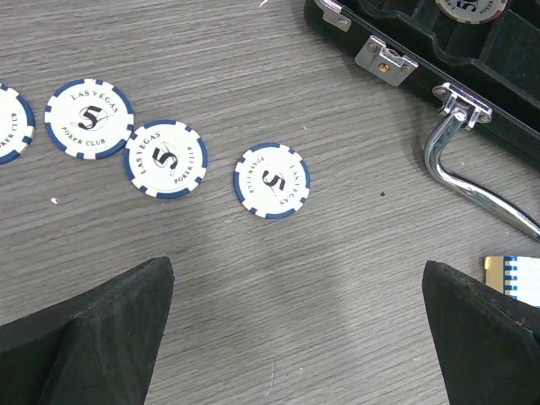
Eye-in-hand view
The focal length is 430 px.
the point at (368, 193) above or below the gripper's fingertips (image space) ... above
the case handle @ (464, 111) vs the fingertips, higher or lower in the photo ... higher
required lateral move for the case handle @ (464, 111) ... right
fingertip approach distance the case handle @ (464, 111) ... 10 cm
